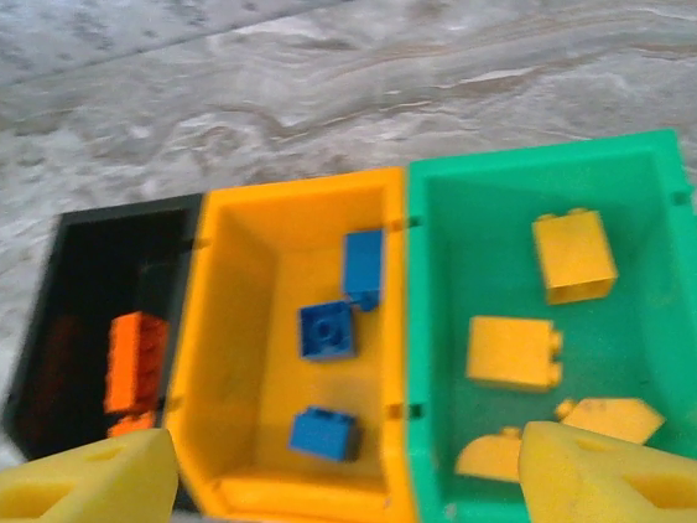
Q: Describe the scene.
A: Three bins sit side by side on a marbled surface: a black one with orange bricks, a yellow-orange one with blue bricks, and a green one with yellow bricks. Two yellow gripper fingers reach in from the bottom of the view. The image is somewhat blurry.
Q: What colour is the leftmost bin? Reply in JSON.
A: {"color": "black"}
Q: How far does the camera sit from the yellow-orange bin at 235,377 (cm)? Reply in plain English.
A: The yellow-orange bin at 235,377 appears at a camera distance of 28.3 cm.
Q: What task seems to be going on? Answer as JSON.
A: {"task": "sorting toy bricks into bins by colour"}
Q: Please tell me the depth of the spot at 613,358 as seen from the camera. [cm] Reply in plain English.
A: Relative to the camera, the spot at 613,358 sits at a depth of 25.4 cm.
